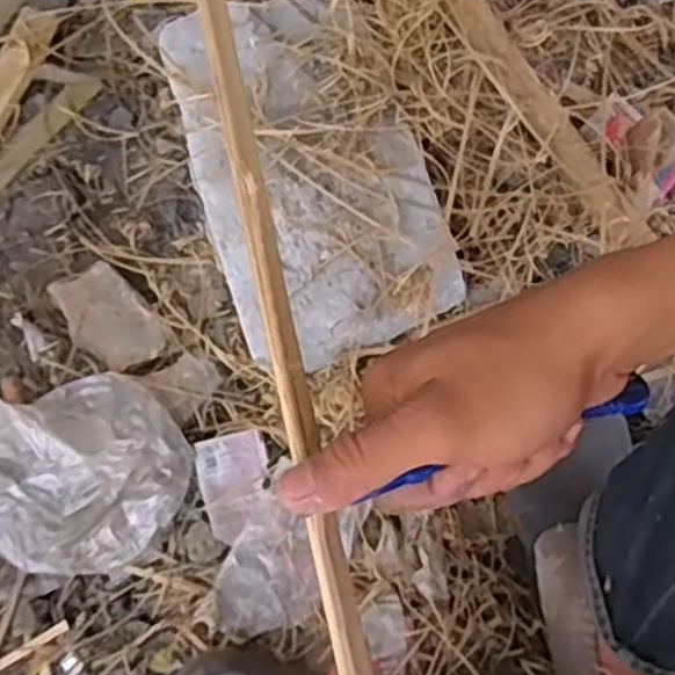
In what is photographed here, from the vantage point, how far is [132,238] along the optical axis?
2.666ft

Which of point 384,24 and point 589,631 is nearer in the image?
point 589,631

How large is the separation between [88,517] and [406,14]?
51.9cm

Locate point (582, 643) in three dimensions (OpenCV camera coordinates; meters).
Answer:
(0.185, 0.227, 0.619)

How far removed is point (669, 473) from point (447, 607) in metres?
0.231

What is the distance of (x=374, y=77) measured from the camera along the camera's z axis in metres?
0.724

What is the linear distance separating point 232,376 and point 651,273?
1.664ft

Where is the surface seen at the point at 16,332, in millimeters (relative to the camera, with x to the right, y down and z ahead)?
(-288, -8, 780)

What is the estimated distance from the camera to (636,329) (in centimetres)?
28.2

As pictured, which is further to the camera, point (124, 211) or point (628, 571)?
point (124, 211)

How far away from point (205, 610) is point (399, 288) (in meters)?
0.307

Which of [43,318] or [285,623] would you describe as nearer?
[285,623]

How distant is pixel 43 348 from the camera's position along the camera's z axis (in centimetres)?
77.2

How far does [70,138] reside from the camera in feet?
2.725

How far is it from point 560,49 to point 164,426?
53.5 cm

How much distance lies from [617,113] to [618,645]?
0.497 metres

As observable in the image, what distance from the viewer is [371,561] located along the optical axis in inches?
27.50

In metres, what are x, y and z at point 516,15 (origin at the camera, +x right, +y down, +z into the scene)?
(0.186, -0.335, 0.802)

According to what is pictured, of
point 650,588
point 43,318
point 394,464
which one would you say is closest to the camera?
point 394,464

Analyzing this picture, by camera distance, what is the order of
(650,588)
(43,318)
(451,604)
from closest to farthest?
(650,588)
(451,604)
(43,318)

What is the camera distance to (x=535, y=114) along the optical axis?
0.745 m

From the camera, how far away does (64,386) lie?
733 millimetres

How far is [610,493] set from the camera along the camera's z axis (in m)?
0.615
